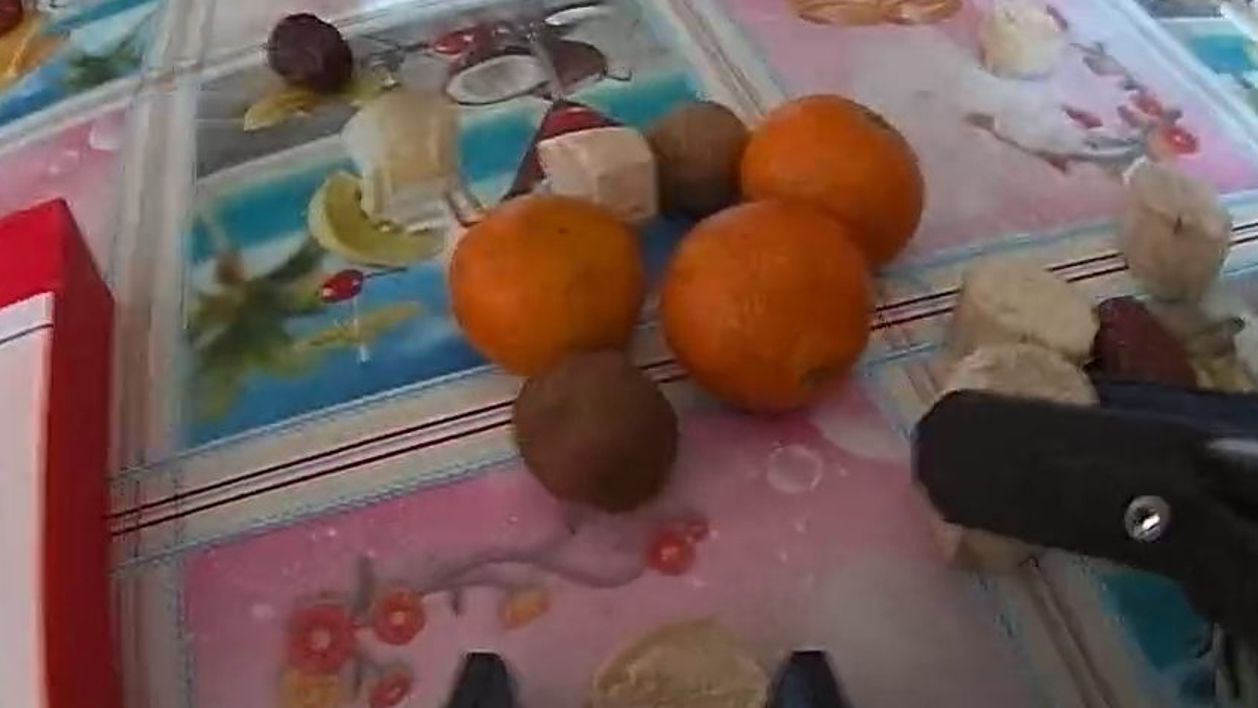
At which pixel can you see a red box, and how far away, in millimetres? Not visible? Then just say "n/a".
[76, 307], 147mm

At which pixel can you see a dark red date, and how far away, in millimetres? Not visible? Then just say "n/a".
[1141, 342], 147mm

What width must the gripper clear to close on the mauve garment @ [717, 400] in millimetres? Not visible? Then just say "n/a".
n/a

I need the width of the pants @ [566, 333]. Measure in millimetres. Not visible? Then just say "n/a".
n/a

